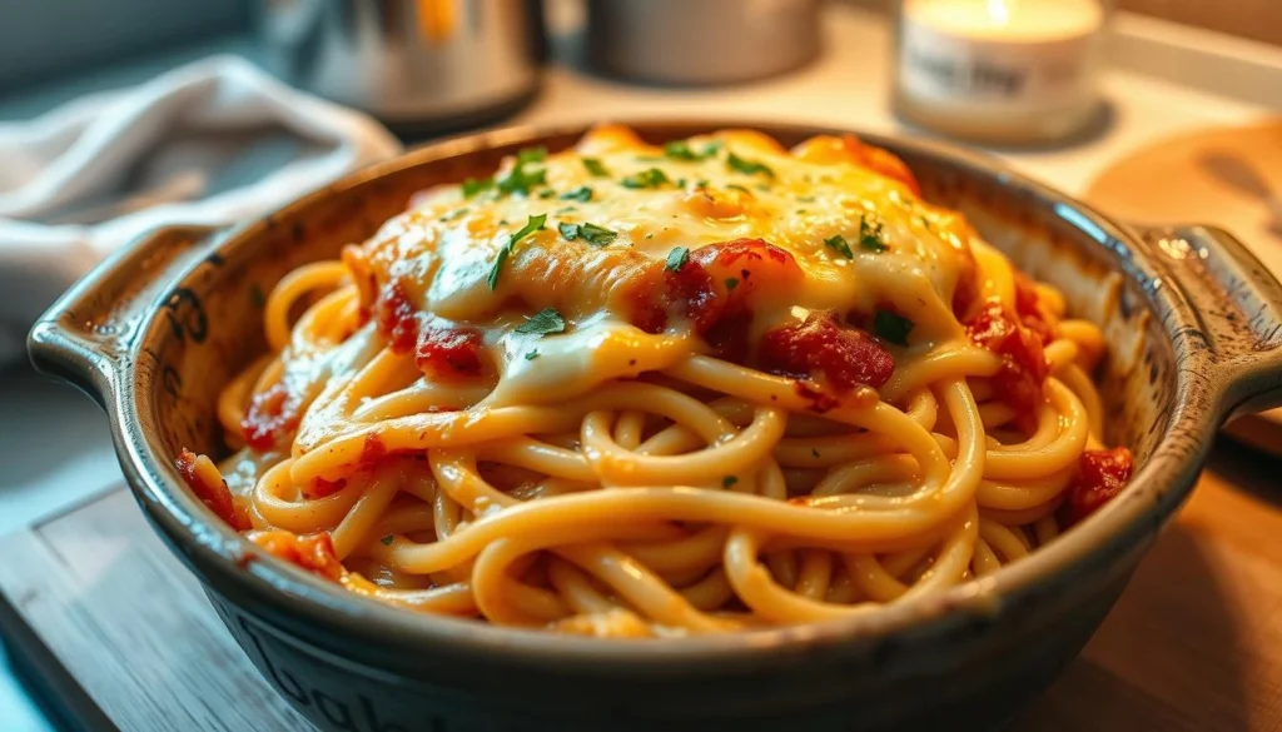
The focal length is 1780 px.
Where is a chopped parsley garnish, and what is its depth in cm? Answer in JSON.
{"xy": [512, 243], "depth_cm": 27.7}
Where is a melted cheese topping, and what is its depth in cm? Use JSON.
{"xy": [652, 229], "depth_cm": 27.6}
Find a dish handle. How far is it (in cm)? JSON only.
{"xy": [112, 308], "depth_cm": 29.1}
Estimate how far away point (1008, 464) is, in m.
0.27
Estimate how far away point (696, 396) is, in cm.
27.3
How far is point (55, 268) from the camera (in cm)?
35.7
